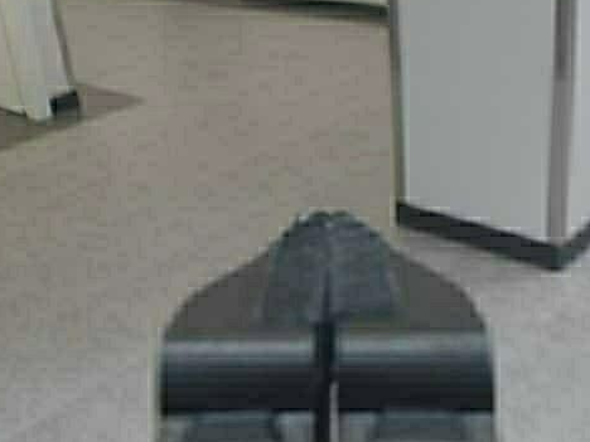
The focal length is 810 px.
Depth of the spot at [219, 173] from the viewer? (in metres)
=> 3.26
distance from camera to the spot at [40, 338]? (in metres)
=> 2.31
If I drew a straight line from the spot at [380, 38] to the spot at [501, 309], how long would it be? (in metres)
=> 3.08
